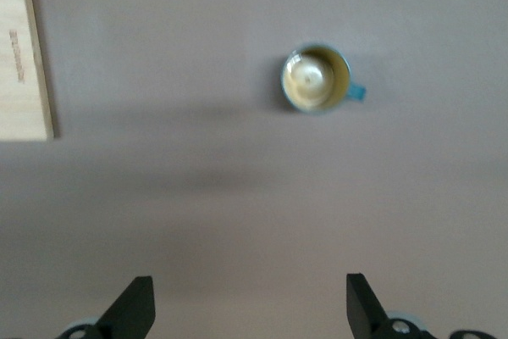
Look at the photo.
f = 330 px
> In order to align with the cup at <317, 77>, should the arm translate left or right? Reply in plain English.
With respect to the fingers, the cup at <317, 77> is located on the right.
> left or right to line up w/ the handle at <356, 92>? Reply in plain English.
The lateral correction needed for the handle at <356, 92> is to the right.
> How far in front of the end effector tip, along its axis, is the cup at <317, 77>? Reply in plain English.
Only counting the approach direction, the cup at <317, 77> is forward of the fingertip plane by 12.7 in.
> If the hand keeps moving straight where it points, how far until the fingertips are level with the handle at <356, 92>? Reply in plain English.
The forward distance from the fingertips along the gripper's pointing direction to the handle at <356, 92> is 12.1 in.
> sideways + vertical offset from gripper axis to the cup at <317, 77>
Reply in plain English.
Aligning the claw with the cup at <317, 77> in the tool frame takes 3.0 in right and 5.6 in up.
